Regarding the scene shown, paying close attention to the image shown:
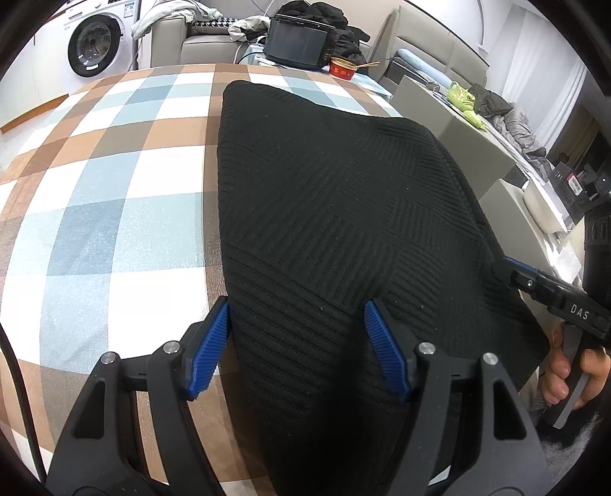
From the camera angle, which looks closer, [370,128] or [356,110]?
[370,128]

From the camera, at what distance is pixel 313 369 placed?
10.2 cm

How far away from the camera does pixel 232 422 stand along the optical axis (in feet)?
0.308

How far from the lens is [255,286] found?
11.6 centimetres

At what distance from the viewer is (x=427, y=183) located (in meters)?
0.207

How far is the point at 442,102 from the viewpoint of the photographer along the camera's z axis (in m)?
0.561

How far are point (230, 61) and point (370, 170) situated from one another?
1395 millimetres

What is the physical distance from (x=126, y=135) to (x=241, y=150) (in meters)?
0.158

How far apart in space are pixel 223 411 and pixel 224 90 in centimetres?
30.1

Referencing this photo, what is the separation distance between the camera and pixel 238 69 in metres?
0.365

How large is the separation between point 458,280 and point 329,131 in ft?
0.587

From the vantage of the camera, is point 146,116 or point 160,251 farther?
point 146,116

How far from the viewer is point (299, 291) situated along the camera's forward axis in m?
0.119

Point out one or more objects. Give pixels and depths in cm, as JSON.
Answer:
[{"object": "black knit garment", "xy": [344, 214], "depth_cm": 15.6}]

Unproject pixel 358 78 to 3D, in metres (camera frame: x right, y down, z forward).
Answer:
(0.284, -0.767, 0.897)

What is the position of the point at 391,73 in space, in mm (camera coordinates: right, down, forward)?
(977, -1752, 1869)

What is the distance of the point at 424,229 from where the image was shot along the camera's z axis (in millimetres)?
171

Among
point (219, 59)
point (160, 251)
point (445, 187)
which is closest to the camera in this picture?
point (160, 251)
